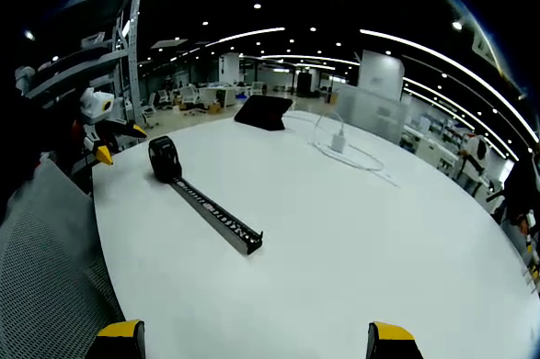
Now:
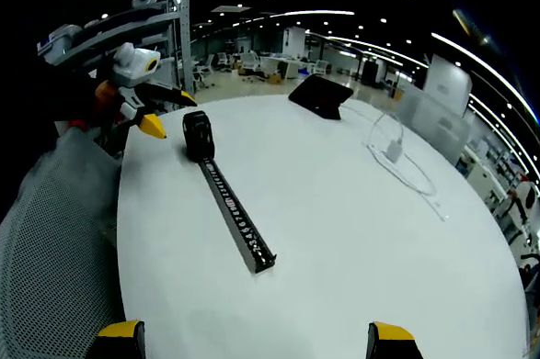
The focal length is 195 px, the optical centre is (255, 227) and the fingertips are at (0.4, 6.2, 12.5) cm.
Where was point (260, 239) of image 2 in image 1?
[244, 225]
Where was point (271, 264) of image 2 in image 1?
[260, 243]
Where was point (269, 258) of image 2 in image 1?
[256, 238]
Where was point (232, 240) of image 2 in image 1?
[216, 233]
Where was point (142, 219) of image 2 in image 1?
[126, 236]
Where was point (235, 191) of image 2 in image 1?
[210, 197]
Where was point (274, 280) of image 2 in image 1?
[264, 256]
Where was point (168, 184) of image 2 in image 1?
[144, 204]
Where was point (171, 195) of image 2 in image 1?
[150, 212]
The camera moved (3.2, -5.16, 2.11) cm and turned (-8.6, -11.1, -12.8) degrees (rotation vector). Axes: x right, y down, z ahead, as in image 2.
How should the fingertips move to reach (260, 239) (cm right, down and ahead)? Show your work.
Same point in image 1: (244, 225)
Lens distortion: small
With the camera's turn undone = (244, 225) rotated by (8.6, 11.1, 12.8) degrees = (286, 197)
Parallax in y = 197 - 239 = -42 px
Pixels from centre = 197 - 227 = -30 px
Depth = (focal length * move down - pixels from centre * move ahead) / parallax = (195 * (-5.16) - (-30) * 2.11) / (-42) = (-1006.2 - (-63.3)) / (-42) = -942.9 / (-42) = 22.4 cm
Right of the camera = (x - centre x) * depth / focal length = (260 - 255) * 22.4 / 195 = 0.6 cm
Down from the camera = (y - centre y) * depth / focal length = (239 - 227) * 22.4 / 195 = 1.4 cm
Offset = (right, down, depth) - fingertips = (0.6, 1.4, 22.4) - (0.4, 6.2, 12.5) = (0.2, -4.8, 9.9) cm
Would the fingertips close on that exact spot? no
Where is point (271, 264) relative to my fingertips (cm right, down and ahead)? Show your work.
Same point in image 1: (260, 243)
Lens distortion: small
With the camera's turn undone = (260, 243) rotated by (8.6, 11.1, 12.8) degrees = (298, 219)
Parallax in y = 219 - 264 = -45 px
Pixels from centre = 219 - 227 = -8 px
Depth = (focal length * move down - pixels from centre * move ahead) / parallax = (195 * (-5.16) - (-8) * 2.11) / (-45) = (-1006.2 - (-16.88)) / (-45) = -989.32 / (-45) = 22.0 cm
Right of the camera = (x - centre x) * depth / focal length = (271 - 255) * 22.0 / 195 = 1.8 cm
Down from the camera = (y - centre y) * depth / focal length = (264 - 227) * 22.0 / 195 = 4.2 cm
Offset = (right, down, depth) - fingertips = (1.8, 4.2, 22.0) - (0.4, 6.2, 12.5) = (1.4, -2.0, 9.5) cm
Would the fingertips close on that exact spot? no
